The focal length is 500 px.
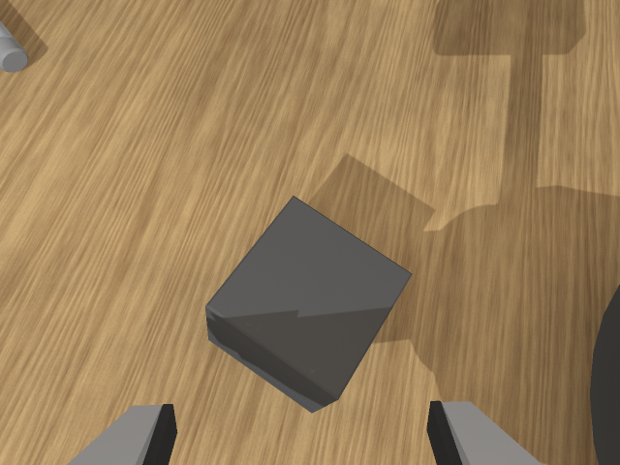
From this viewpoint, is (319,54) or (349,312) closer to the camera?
(349,312)

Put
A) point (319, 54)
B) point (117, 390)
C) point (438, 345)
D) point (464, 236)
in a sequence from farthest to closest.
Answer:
point (319, 54) > point (464, 236) > point (438, 345) > point (117, 390)

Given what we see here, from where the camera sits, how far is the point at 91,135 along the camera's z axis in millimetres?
216

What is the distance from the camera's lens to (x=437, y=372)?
0.648ft

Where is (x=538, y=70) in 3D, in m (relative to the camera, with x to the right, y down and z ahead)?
(0.127, -0.090, 0.278)

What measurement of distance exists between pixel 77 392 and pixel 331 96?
0.169m

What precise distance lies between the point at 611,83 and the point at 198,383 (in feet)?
0.893

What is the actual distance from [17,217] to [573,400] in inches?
9.18

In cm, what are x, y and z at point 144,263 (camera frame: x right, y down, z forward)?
(-6.5, 1.2, 19.6)

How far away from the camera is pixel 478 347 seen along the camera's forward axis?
205 mm

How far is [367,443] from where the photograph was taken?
0.182 meters

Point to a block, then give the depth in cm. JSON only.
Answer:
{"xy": [305, 305], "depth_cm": 15.1}

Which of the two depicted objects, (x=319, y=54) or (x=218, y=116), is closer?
(x=218, y=116)

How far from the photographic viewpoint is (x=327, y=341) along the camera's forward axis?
0.485 ft

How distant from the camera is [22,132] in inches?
8.32

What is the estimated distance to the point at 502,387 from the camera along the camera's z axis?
199 millimetres

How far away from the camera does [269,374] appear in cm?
17.1

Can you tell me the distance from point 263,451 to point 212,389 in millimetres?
28
